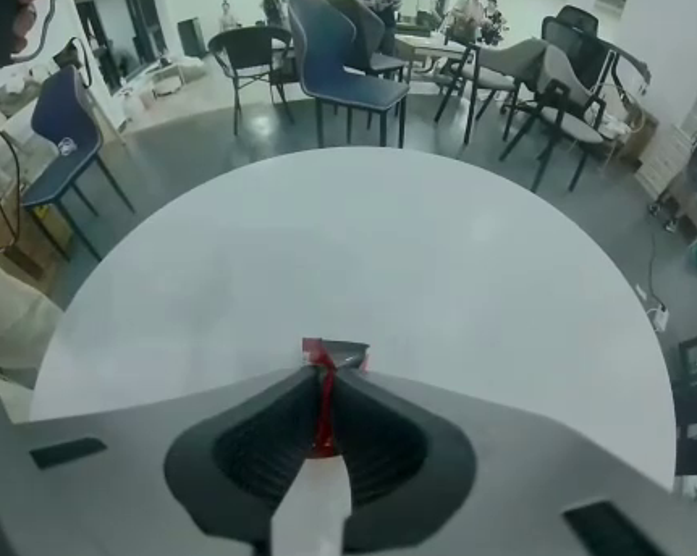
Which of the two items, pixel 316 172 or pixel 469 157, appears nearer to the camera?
pixel 316 172

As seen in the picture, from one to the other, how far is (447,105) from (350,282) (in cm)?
254.0

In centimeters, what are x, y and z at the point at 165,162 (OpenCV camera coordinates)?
(-130.3, -80.5, 134.2)

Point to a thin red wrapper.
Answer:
(324,421)

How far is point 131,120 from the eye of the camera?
1.835 m

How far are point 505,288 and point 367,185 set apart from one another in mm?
146

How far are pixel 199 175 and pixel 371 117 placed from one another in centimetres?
122.8

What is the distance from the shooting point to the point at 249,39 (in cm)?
94.2

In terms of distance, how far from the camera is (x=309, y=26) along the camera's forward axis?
2.450ft

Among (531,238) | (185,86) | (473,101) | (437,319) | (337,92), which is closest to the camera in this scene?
(437,319)

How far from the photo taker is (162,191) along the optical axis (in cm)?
119.0

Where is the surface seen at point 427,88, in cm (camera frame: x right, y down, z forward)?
(90.7, -201.3, 213.2)

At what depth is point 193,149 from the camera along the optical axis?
55.71 inches

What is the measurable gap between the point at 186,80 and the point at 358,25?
3945mm

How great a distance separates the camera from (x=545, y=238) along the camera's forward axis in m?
0.200

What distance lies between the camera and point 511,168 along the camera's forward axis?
1435mm

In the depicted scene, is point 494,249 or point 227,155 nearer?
point 494,249

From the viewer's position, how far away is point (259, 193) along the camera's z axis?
201mm
